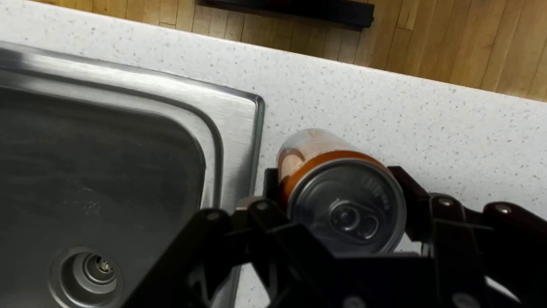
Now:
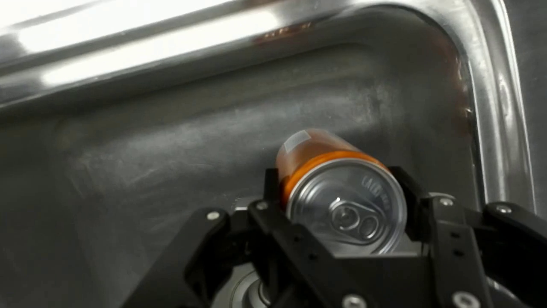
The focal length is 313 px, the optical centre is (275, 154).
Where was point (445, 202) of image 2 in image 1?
on the gripper
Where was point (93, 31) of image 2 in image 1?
out of view
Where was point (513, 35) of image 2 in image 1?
[219, 153]
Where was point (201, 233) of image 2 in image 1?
on the gripper
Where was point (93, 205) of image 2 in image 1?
out of view
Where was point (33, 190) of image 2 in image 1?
out of view
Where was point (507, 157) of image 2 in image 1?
hidden
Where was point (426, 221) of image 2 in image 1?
on the gripper
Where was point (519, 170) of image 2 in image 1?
hidden
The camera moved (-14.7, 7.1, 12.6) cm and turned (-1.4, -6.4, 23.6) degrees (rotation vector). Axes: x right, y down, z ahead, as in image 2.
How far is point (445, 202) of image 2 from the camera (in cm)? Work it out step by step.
Match in image 1: it moves with the camera, so can't triangulate
Depth by eye: about 12.4 cm
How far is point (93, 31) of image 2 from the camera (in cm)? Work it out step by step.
Match in image 1: out of view, so can't triangulate
Depth by eye: about 17.2 cm
